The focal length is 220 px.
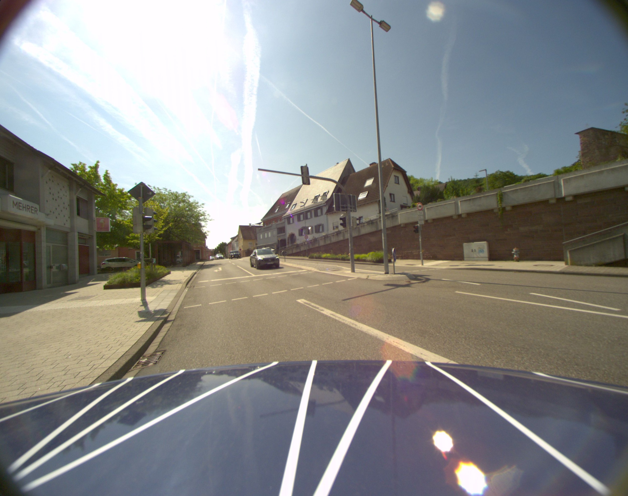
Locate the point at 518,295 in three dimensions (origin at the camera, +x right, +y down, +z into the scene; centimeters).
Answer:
(560, 123, 607)

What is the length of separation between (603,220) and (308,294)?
15677 mm

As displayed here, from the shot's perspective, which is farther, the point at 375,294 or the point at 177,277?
the point at 177,277

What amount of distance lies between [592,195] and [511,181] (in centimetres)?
7981

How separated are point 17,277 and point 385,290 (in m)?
14.4

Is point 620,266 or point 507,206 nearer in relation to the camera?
point 620,266

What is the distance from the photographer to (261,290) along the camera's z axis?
9.17 meters

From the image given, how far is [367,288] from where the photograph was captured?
8273 mm

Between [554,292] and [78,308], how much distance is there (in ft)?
46.4

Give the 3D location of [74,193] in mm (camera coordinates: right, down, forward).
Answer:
(-12939, -3046, 11840)

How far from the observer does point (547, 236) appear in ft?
42.7

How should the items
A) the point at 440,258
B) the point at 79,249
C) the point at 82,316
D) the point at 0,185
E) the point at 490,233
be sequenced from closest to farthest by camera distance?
the point at 82,316 → the point at 0,185 → the point at 79,249 → the point at 490,233 → the point at 440,258

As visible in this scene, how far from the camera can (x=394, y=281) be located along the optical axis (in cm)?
888

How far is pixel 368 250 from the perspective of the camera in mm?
24576

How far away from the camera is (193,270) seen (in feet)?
66.1

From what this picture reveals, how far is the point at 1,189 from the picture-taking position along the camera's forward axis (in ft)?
27.9

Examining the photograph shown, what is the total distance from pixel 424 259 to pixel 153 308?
1892 cm

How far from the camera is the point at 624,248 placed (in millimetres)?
9082

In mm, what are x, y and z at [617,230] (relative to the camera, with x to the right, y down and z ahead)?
(14980, -994, 10916)

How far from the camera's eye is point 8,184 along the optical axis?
9330mm

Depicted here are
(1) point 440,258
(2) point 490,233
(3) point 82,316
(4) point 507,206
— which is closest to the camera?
(3) point 82,316

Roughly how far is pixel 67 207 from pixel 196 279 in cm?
710

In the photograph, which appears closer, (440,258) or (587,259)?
(587,259)
